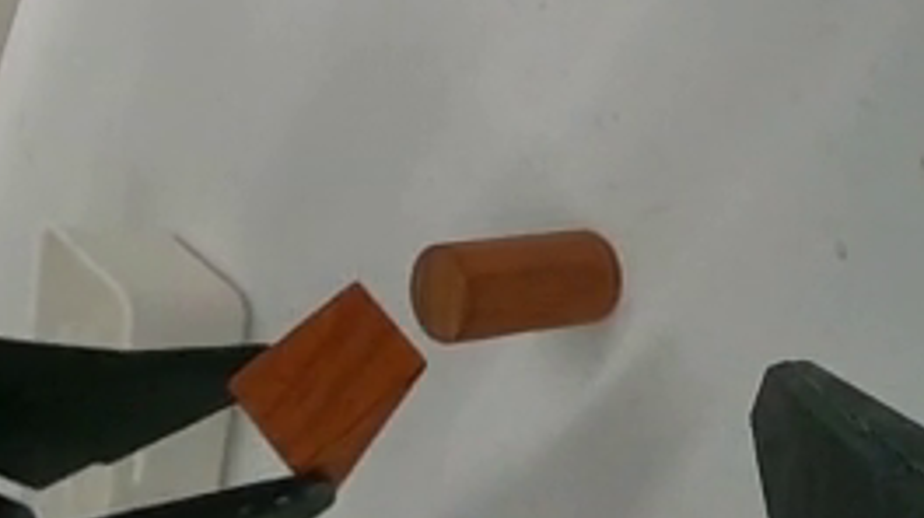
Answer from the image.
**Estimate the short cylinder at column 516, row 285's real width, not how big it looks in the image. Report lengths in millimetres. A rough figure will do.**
~28 mm

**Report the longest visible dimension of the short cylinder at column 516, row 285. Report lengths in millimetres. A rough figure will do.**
~66 mm

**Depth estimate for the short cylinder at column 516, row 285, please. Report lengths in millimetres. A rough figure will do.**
~392 mm

